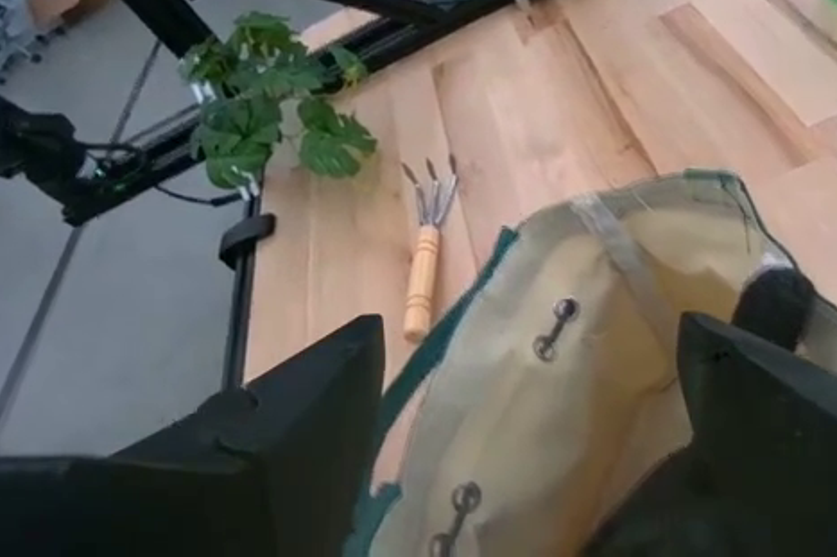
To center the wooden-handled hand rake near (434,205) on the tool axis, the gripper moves 0.05 m to the left and 0.08 m down.
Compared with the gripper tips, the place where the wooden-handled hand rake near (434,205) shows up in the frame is higher.
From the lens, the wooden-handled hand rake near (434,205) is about 0.46 m away.
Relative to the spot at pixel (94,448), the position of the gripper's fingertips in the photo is higher.
